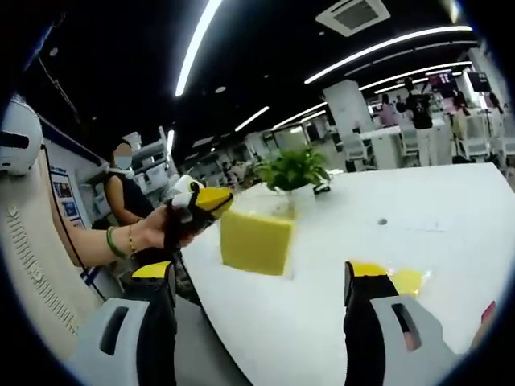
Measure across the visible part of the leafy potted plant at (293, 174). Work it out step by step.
Physical span ≈ 25.3 cm
Edge pixels: (281, 190), (313, 151)
Span in pixels = sqrt((313 - 281)^2 + (190 - 151)^2) = 50 px
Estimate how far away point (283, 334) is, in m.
0.264
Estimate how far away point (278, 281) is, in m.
0.443
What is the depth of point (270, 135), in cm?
544.5
